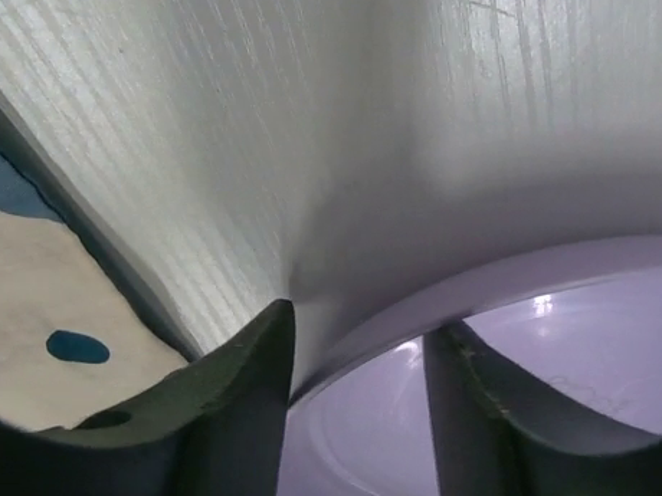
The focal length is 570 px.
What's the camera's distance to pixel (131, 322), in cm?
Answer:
15.4 cm
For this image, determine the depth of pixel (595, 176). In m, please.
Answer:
0.124 m
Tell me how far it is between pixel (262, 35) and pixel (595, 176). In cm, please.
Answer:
7.9 cm
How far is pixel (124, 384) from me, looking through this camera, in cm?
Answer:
17.4 cm
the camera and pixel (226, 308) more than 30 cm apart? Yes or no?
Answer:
no
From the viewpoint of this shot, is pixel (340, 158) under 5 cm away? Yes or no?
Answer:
no
